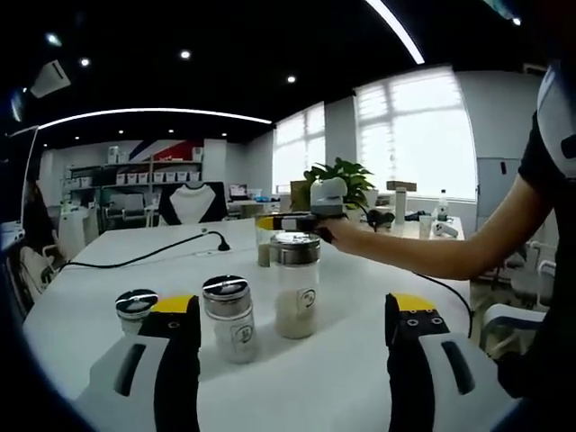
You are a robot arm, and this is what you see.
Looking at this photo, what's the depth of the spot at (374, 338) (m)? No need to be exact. Roughly 0.18 meters
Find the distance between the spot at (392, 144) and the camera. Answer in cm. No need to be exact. Roughly 217 centimeters
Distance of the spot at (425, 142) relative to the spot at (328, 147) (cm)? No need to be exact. Roughly 160 centimeters
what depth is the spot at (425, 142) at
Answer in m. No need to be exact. Roughly 1.81 meters
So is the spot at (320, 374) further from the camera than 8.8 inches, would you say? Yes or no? No
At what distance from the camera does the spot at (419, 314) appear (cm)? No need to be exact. Roughly 7 centimeters
